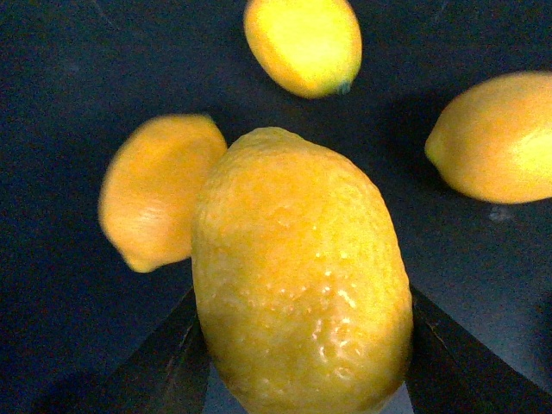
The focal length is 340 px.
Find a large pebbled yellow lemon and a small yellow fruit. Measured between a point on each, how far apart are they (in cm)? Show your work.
Large pebbled yellow lemon: pixel (302, 279), depth: about 7.1 cm
Small yellow fruit: pixel (305, 42), depth: about 17.4 cm
Difference in the image plane: about 10.1 cm
Depth difference = 17.4 - 7.1 = 10.3 cm
Total distance = sqrt(difference in the image plane^2 + depth difference^2) = sqrt(10.1^2 + 10.3^2) = 14.4 cm
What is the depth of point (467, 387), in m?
0.065
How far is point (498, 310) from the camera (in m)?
0.173
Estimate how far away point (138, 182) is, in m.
0.157
